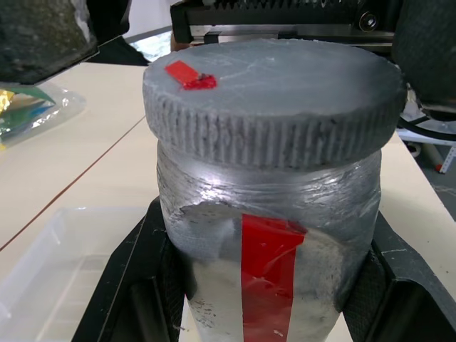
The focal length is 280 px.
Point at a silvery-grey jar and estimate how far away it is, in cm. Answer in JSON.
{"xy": [270, 250], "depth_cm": 5.6}
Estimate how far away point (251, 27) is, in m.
0.080
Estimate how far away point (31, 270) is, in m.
0.184
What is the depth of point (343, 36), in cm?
7.7
